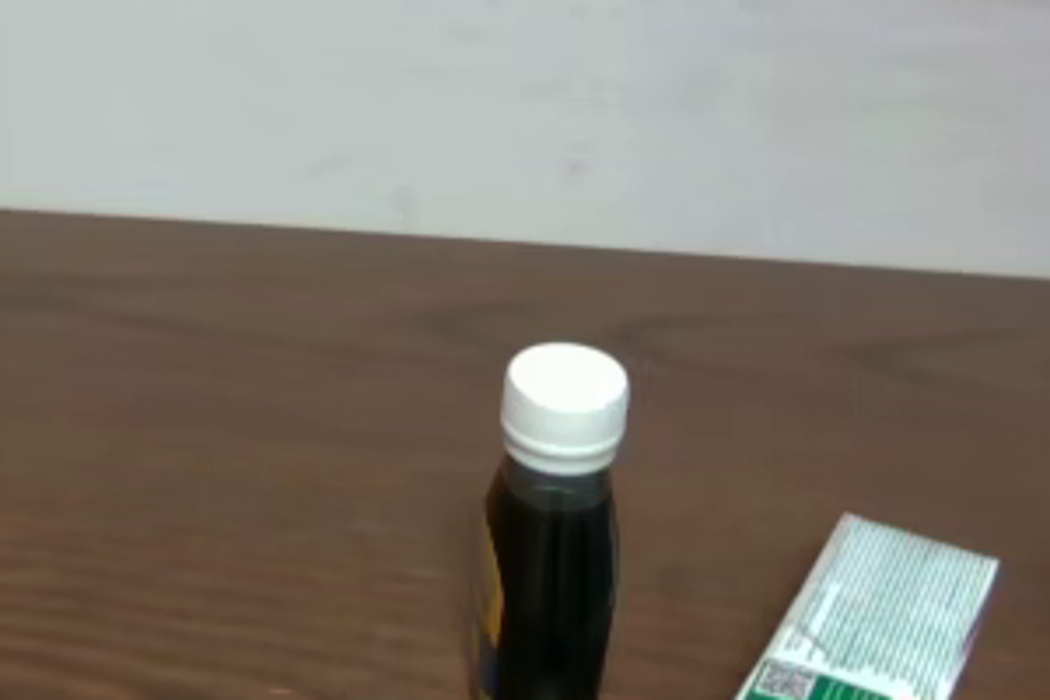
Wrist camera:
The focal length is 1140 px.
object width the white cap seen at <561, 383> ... 28mm
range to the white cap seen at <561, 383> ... 267mm
